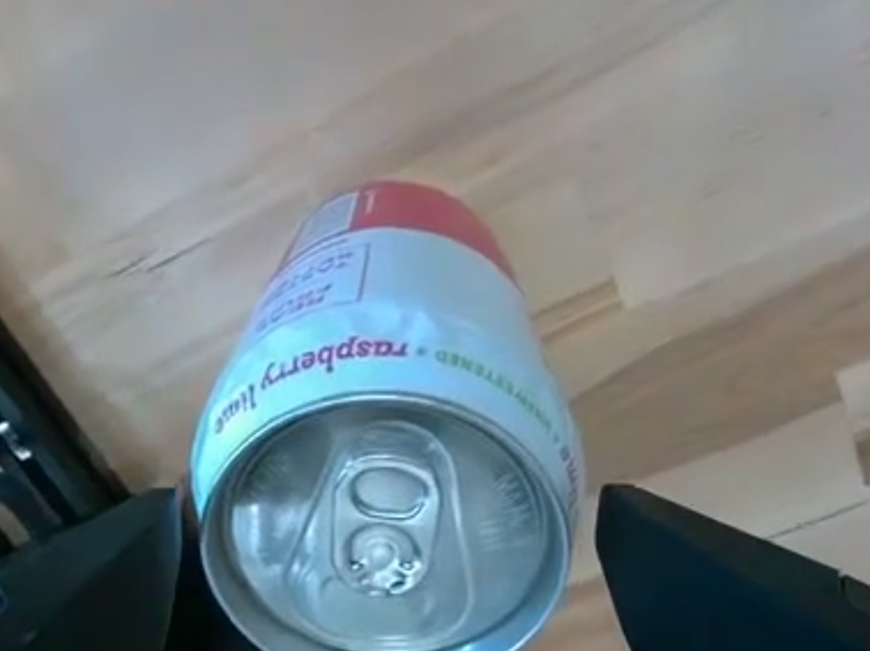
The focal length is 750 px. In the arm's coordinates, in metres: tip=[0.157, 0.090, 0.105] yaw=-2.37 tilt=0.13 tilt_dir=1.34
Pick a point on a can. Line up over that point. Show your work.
Can: pixel (385, 475)
Where the gripper would land: (396, 524)
Error right in the image ≈ -0.002 m
Error up in the image ≈ 0.011 m
Image right, in the arm's axes = (cos(yaw), sin(yaw)) = (cos(-2.37), sin(-2.37)) = (-0.717, -0.697)
Image up, in the arm's axes = (-sin(yaw), cos(yaw)) = (0.697, -0.717)
Move = error right × image right + error up × image up = -0.002 × (-0.717, -0.697) + 0.011 × (0.697, -0.717) = (0.009, -0.006) m
Goal = tip + move = (0.157, 0.090) + (0.009, -0.006) = (0.166, 0.084) m
Length of the move = √(0.009² + (-0.006)²) = 0.011 m
Already lined up (within 0.02 m)? 0.011 < 0.02, so yes
